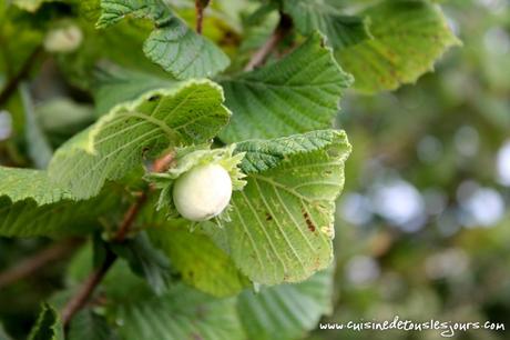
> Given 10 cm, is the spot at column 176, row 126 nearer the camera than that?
no
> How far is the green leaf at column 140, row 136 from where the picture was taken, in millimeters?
It's 329 mm away.
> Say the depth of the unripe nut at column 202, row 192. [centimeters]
Close to 31.2 cm.
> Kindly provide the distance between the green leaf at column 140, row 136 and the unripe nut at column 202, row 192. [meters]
About 0.029 m apart.
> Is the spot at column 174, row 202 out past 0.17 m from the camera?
yes
